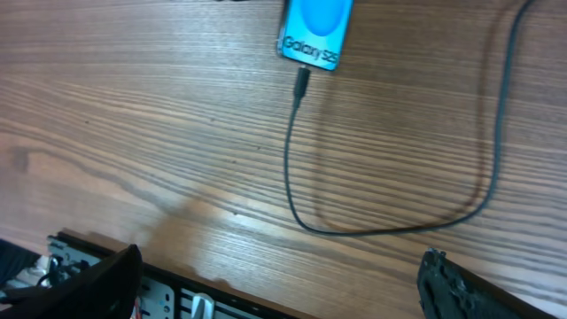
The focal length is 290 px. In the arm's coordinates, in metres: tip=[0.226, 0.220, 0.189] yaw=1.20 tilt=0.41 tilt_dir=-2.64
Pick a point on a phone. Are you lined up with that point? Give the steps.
Phone: pixel (315, 18)
Going straight down, the gripper lands at: (346, 162)
Error right in the image ≈ -0.027 m
Error up in the image ≈ 0.128 m
Image right, in the arm's axes = (cos(yaw), sin(yaw)) = (cos(1.20), sin(1.20)) = (0.362, 0.932)
Image up, in the arm's axes = (-sin(yaw), cos(yaw)) = (-0.932, 0.362)
Move = error right * image right + error up * image up = -0.027 * (0.362, 0.932) + 0.128 * (-0.932, 0.362) = (-0.129, 0.021) m
Target = tip + move = (0.226, 0.220) + (-0.129, 0.021) = (0.097, 0.241) m
Length of the move = sqrt((-0.129)^2 + 0.021^2) = 0.131 m
Lined up (within 0.02 m)? 0.131 >= 0.02, so no
